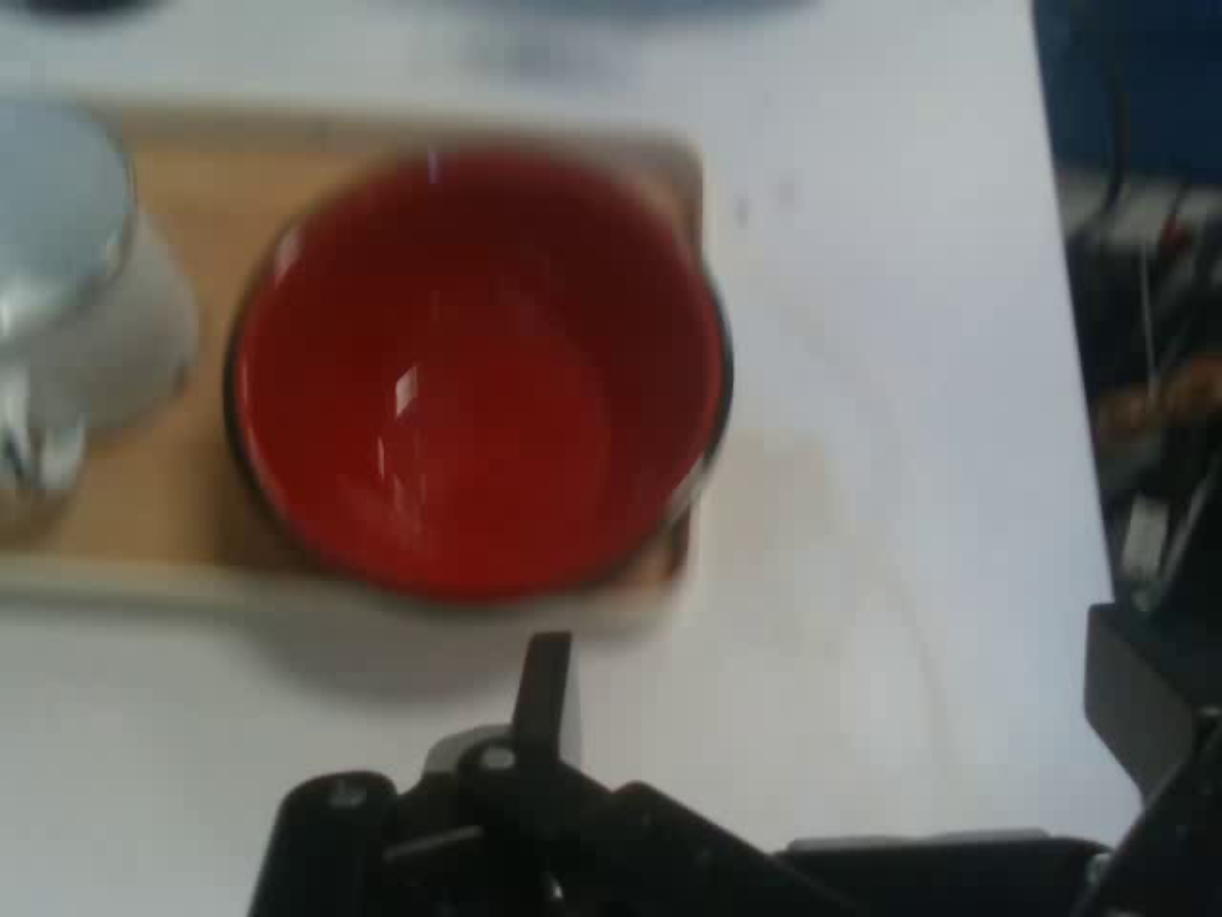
- Between the tray and the mug, which is at greater depth?
= tray
- Can you estimate how wide the red bowl actually is (metres)?
= 0.149
- How far off is the red bowl from whoever took this picture (metres)?
= 0.392
